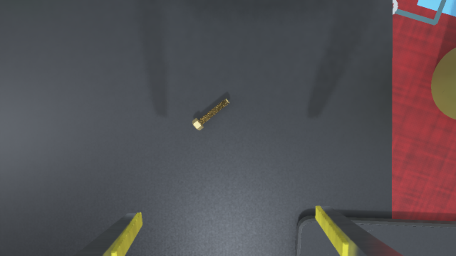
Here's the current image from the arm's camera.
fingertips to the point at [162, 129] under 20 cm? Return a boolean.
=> true
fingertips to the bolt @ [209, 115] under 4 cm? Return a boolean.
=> false
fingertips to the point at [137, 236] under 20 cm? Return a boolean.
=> true
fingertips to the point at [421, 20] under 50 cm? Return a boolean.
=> true
